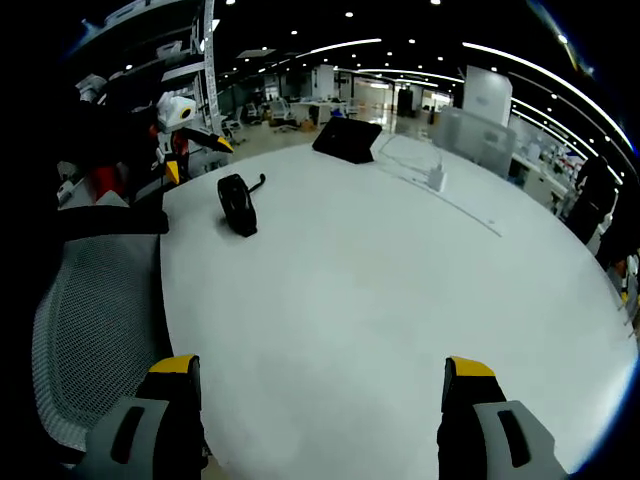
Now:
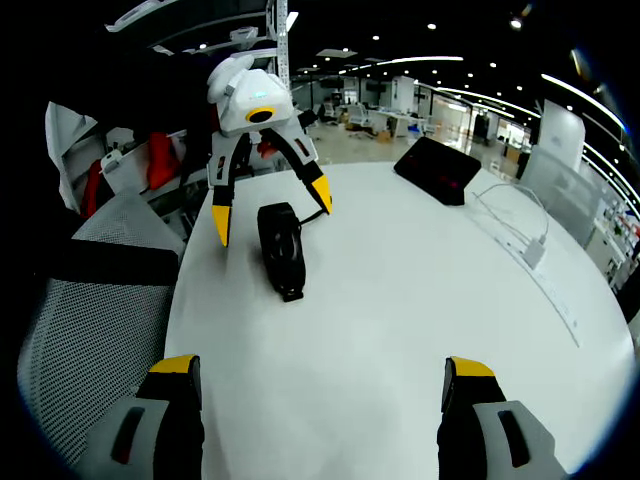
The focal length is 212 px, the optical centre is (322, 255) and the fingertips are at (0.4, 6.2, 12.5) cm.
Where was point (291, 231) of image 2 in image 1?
[243, 188]
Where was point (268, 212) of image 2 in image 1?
[224, 181]
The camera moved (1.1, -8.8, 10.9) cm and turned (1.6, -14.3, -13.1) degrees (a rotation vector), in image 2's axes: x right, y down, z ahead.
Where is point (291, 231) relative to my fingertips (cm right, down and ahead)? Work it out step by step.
In image 1: (243, 188)
Lens distortion: too large to triangulate
Depth by eye ≈ 22.4 cm
Right of the camera = (x - centre x) * depth / focal length = (291 - 322) * 22.4 / 212 = -3.3 cm
Down from the camera = (y - centre y) * depth / focal length = (231 - 255) * 22.4 / 212 = -2.5 cm
Offset = (right, down, depth) - fingertips = (-3.3, -2.5, 22.4) - (0.4, 6.2, 12.5) = (-3.7, -8.7, 9.9) cm
Between the fingers? no
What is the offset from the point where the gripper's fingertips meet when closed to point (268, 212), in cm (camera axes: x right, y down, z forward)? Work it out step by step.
In image 1: (224, 181)
Lens distortion: too large to triangulate
Depth by eye ≈ 22.7 cm
Right of the camera ≈ -5.9 cm
Down from the camera ≈ -4.7 cm
Offset = (right, down, depth) - fingertips = (-5.9, -4.7, 22.7) - (0.4, 6.2, 12.5) = (-6.3, -10.9, 10.2) cm
Between the fingers? no
